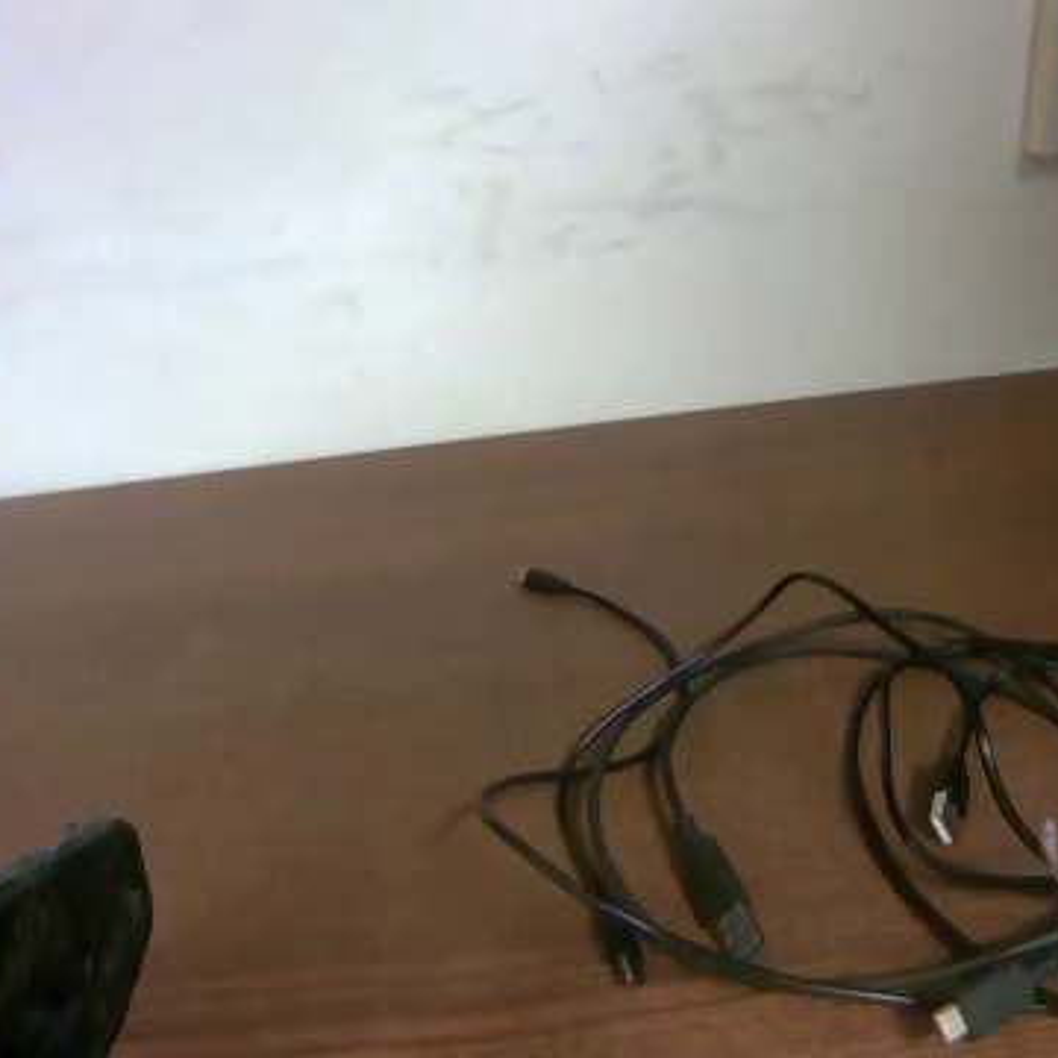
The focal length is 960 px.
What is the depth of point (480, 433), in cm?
62.7
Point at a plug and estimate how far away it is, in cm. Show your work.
Location: (718, 894)
Edges: (679, 832), (752, 953)
Size in the image = sqrt((752 - 679)**2 + (953 - 832)**2) = 141 px
Real size ~ 4.5 cm
Depth = focal length * real size / size in the image = 960 * 4.5 / 141 = 30.6 cm
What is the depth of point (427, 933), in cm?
29.3
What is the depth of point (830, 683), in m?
0.378
